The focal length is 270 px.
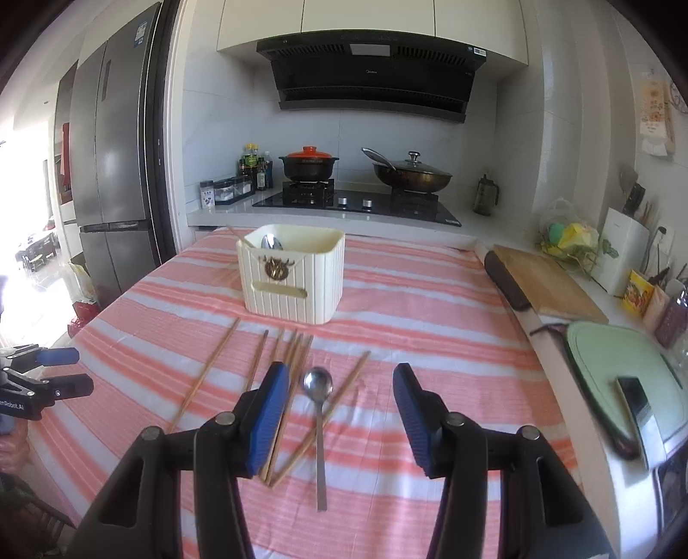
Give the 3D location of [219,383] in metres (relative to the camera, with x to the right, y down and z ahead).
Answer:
(-0.160, 0.115, 0.313)

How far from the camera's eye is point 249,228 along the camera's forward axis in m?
0.838

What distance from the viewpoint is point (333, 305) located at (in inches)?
17.55

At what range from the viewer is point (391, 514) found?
0.183 metres

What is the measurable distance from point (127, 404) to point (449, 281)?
671 mm

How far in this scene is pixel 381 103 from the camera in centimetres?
96.3

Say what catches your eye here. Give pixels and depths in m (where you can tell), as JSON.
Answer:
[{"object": "fridge", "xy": [111, 172]}, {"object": "wok", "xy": [413, 176], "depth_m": 0.852}, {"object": "wooden cutting board", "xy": [546, 284], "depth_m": 0.440}, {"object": "cream utensil holder", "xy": [292, 275], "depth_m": 0.393}, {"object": "chopstick", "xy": [236, 235]}, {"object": "green board", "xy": [609, 354]}]

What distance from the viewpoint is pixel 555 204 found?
65.5 centimetres

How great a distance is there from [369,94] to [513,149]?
0.682m

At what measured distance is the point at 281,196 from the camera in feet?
3.496

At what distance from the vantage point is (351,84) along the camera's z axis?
89.6 cm

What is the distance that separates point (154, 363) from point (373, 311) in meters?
0.380

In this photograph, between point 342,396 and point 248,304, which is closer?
point 342,396

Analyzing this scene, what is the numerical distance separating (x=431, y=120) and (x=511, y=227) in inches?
25.61

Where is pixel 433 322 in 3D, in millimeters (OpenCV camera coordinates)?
(165, 45, 445)

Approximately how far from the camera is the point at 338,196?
1.096m

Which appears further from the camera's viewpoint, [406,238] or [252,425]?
[406,238]

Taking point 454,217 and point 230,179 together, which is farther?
point 230,179
